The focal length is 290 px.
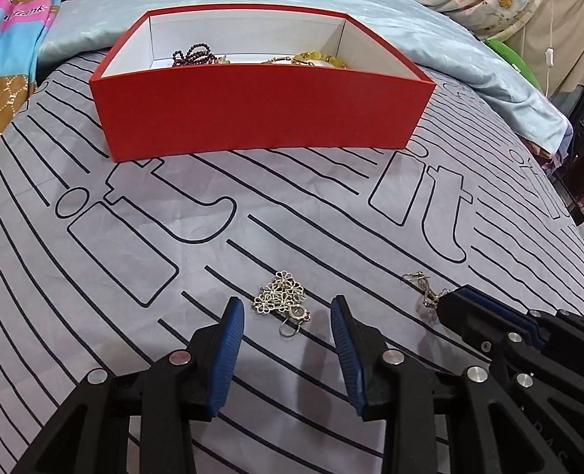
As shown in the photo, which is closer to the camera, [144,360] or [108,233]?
[144,360]

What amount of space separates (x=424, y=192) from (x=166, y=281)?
0.181 m

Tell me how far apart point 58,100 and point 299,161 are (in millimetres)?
262

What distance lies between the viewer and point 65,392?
3.53 inches

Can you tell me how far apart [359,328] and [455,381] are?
0.039m

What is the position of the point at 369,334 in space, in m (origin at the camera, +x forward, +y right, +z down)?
(0.093, 0.027, 0.034)

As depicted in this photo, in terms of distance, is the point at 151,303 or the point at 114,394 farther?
the point at 151,303

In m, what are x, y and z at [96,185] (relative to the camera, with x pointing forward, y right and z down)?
(0.153, -0.127, -0.033)

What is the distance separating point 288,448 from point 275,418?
0.016m

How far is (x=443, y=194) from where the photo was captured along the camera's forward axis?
0.198 meters

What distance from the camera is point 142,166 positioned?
16.7 cm

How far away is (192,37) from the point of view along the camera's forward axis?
0.243 metres

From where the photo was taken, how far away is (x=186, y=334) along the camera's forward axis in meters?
0.121

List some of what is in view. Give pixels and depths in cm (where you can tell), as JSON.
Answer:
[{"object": "small silver flower-link chain", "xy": [282, 299]}, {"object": "dark bead bracelet", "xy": [195, 54]}, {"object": "red box", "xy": [258, 112], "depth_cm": 16.3}]

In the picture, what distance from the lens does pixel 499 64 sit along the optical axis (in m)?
0.530

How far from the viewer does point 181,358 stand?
0.075 meters

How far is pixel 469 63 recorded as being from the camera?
1.249ft

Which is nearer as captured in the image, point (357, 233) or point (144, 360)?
point (144, 360)
